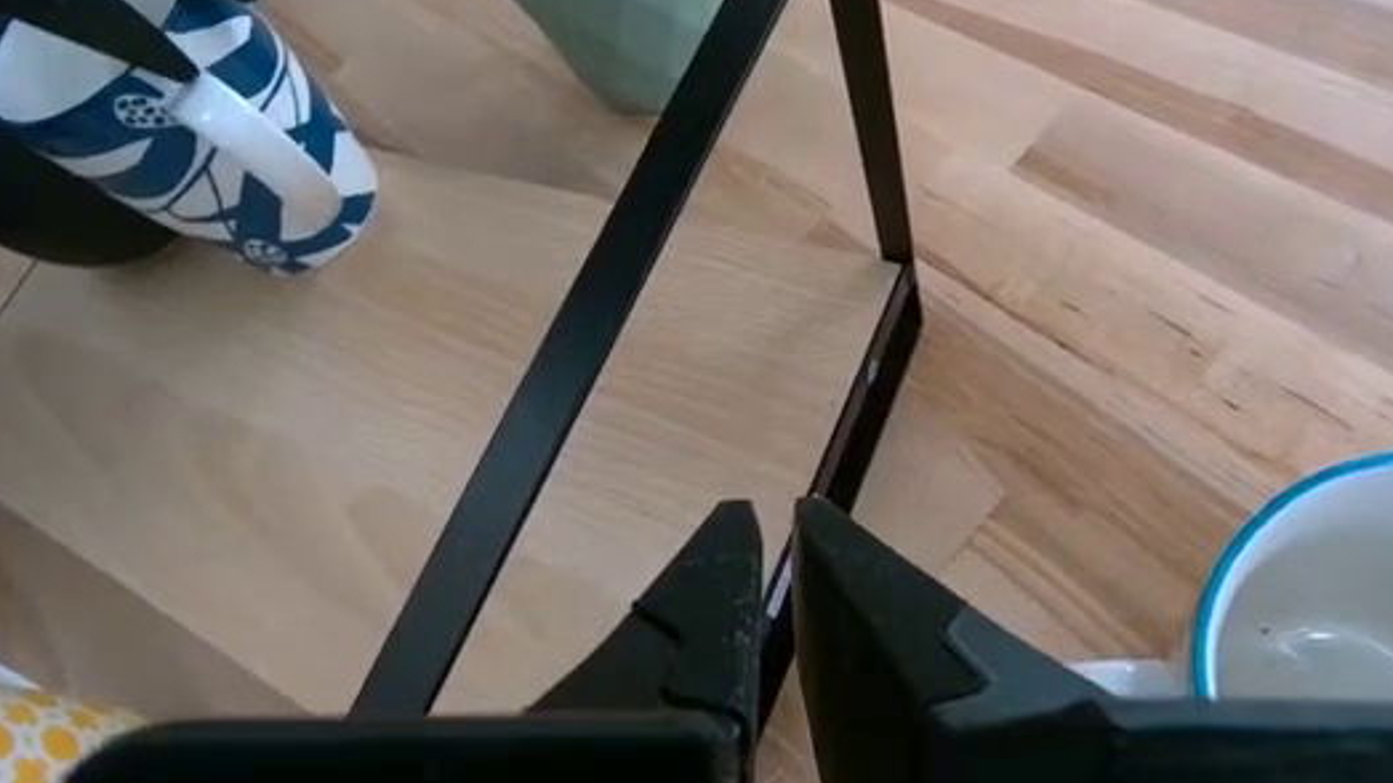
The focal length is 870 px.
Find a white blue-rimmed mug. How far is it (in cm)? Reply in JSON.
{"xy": [227, 150], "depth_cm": 27.7}
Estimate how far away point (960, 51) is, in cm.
34.4
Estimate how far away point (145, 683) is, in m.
0.35
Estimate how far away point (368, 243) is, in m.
0.34
